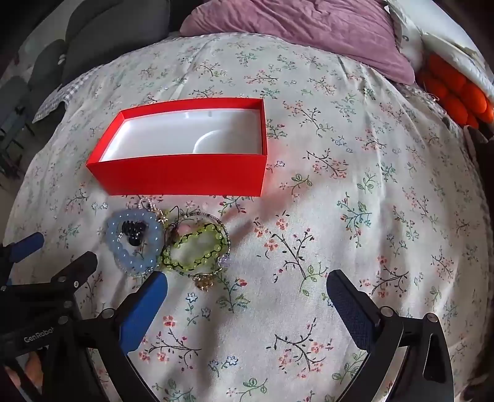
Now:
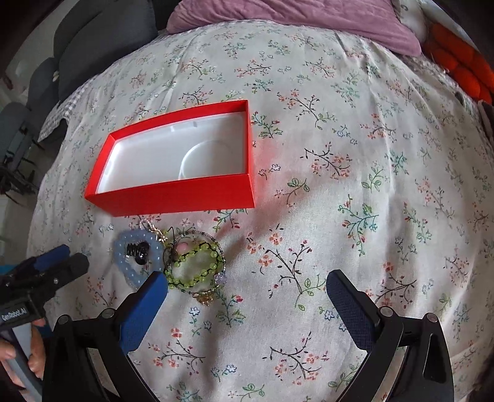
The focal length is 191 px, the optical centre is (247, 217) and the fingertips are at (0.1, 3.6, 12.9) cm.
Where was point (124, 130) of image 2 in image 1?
[136, 110]
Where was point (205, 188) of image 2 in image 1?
[219, 165]
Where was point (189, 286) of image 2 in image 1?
[188, 269]
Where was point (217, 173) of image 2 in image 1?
[233, 152]
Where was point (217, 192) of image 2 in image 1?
[230, 173]
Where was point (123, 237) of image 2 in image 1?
[118, 216]
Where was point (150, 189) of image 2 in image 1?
[164, 161]
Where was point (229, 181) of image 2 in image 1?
[245, 161]
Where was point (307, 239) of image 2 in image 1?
[310, 228]
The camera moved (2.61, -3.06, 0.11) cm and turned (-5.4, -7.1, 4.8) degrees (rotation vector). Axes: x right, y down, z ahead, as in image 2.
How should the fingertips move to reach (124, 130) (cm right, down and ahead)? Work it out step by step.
In image 1: (136, 110)
Lens distortion: too large to triangulate
Depth ≈ 17.6 cm
Right of the camera ≈ -14.8 cm
Down from the camera ≈ -10.5 cm
Offset = (right, down, depth) - fingertips = (-14.8, -10.5, 17.6) - (0.1, 3.6, 12.9) = (-14.9, -14.1, 4.7) cm
Between the fingers? no
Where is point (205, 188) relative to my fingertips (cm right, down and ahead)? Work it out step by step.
In image 1: (219, 165)
Lens distortion: small
Corrected for the turn = (219, 165) rotated by (5.4, 7.1, -4.8) degrees = (237, 147)
Disparity in y = 147 - 188 = -41 px
Pixels from centre = 147 - 217 = -70 px
Depth = (focal length * move down - pixels from centre * move ahead) / disparity = (191 * (-3.06) - (-70) * 0.11) / (-41) = (-584.46 - (-7.7)) / (-41) = -576.76 / (-41) = 14.1 cm
Right of the camera = (x - centre x) * depth / focal length = (205 - 247) * 14.1 / 191 = -3.1 cm
Down from the camera = (y - centre y) * depth / focal length = (188 - 217) * 14.1 / 191 = -2.1 cm
Offset = (right, down, depth) - fingertips = (-3.1, -2.1, 14.1) - (0.1, 3.6, 12.9) = (-3.2, -5.7, 1.2) cm
Between the fingers? no
